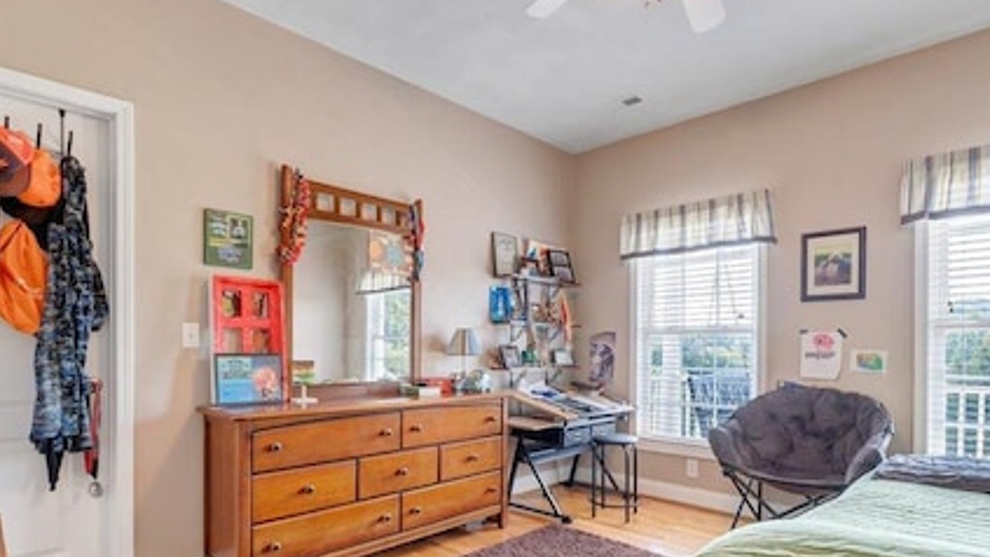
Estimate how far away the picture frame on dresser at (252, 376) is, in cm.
270.7
